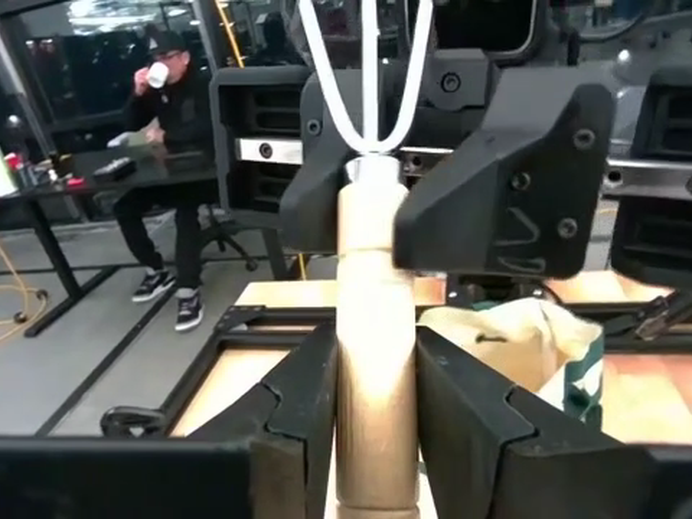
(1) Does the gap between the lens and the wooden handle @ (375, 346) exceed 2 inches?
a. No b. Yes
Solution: b
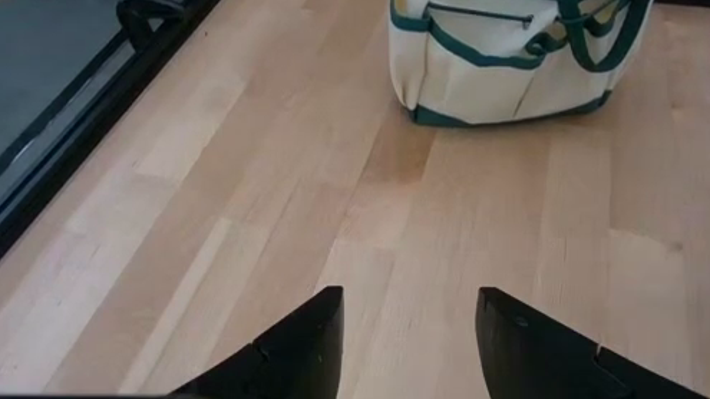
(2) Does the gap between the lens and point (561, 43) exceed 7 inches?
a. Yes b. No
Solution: a
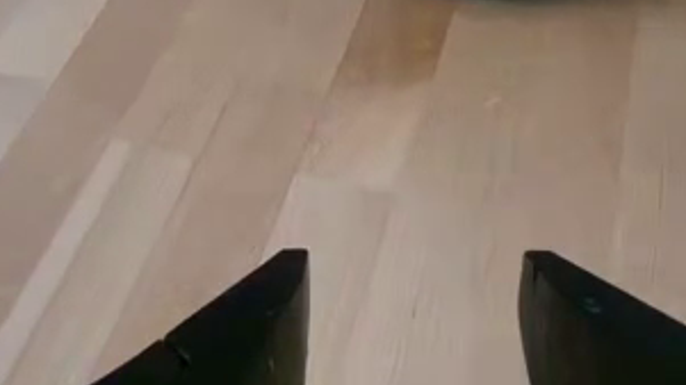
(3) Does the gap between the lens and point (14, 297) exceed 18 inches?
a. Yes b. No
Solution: b
